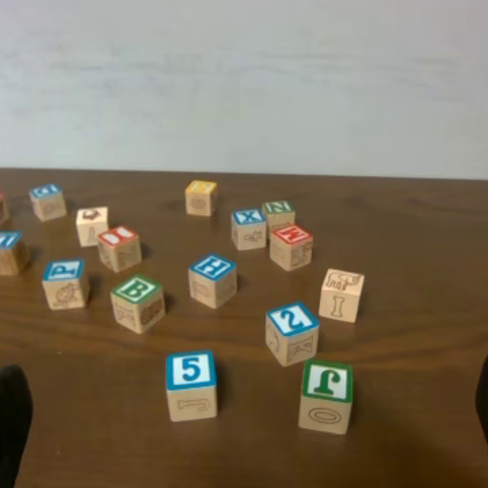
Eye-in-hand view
To fit around the cube at pixel (190, 368), the fingers should spread 2.9cm.
